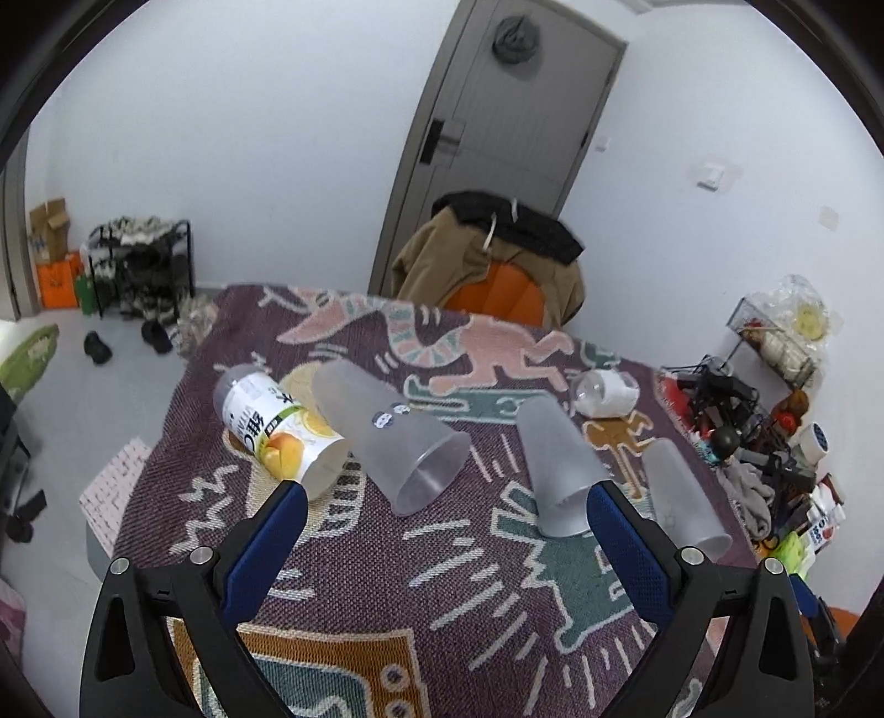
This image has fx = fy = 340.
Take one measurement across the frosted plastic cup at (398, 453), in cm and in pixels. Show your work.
Real size: about 14.8 cm
Edge pixels: (316, 403), (449, 484)
Size in the image = sqrt((449 - 316)^2 + (484 - 403)^2) = 156 px
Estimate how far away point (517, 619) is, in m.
0.229
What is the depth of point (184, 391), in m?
0.252
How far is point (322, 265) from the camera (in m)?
1.626
